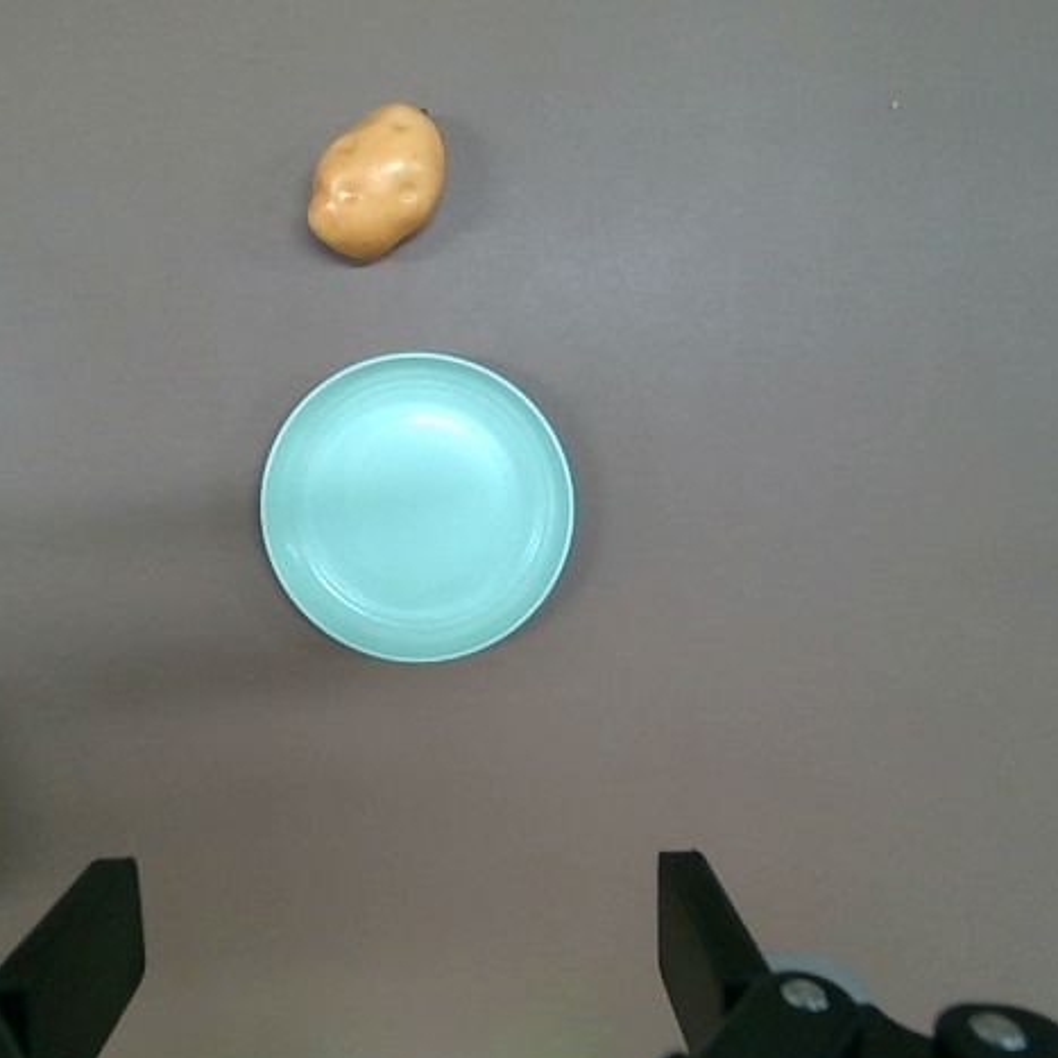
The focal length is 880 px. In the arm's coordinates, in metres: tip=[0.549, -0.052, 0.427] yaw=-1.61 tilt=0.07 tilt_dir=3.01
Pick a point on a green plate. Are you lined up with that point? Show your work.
Green plate: pixel (415, 485)
Where the gripper would land: (454, 500)
Offset right in the picture ≈ -0.025 m
Offset up in the picture ≈ 0.010 m
Picture right, in the arm's axes = (cos(yaw), sin(yaw)) = (cos(-1.61), sin(-1.61)) = (-0.039, -0.999)
Picture up, in the arm's axes = (-sin(yaw), cos(yaw)) = (0.999, -0.039)
Move = offset right × picture right + offset up × picture up = -0.025 × (-0.039, -0.999) + 0.010 × (0.999, -0.039) = (0.011, 0.025) m
New position = tip + move = (0.549, -0.052) + (0.011, 0.025) = (0.560, -0.027) m
Length of the move = √(0.011² + 0.025²) = 0.027 m
Lined up (within 0.02 m)? 0.027 ≥ 0.02, so no
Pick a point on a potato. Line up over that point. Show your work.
Potato: pixel (379, 175)
Where the gripper would land: (454, 500)
Offset right in the picture ≈ -0.037 m
Offset up in the picture ≈ 0.193 m
Picture right, in the arm's axes = (cos(yaw), sin(yaw)) = (cos(-1.61), sin(-1.61)) = (-0.039, -0.999)
Picture up, in the arm's axes = (-sin(yaw), cos(yaw)) = (0.999, -0.039)
Move = offset right × picture right + offset up × picture up = -0.037 × (-0.039, -0.999) + 0.193 × (0.999, -0.039) = (0.194, 0.029) m
New position = tip + move = (0.549, -0.052) + (0.194, 0.029) = (0.743, -0.023) m
Length of the move = √(0.194² + 0.029²) = 0.196 m
Lined up already (within 0.02 m)? 0.196 ≥ 0.02, so no
